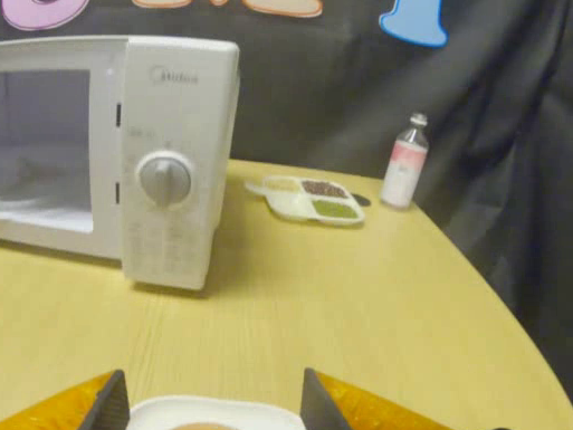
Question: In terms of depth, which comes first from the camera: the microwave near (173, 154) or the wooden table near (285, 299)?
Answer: the microwave

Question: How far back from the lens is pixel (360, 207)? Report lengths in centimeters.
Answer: about 61.5cm

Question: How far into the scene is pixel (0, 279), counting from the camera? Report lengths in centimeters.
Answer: about 27.9cm

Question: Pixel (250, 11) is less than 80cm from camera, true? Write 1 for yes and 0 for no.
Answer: 1

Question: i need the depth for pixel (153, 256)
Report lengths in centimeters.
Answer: about 30.9cm

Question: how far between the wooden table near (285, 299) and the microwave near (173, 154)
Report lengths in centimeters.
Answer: about 20.7cm

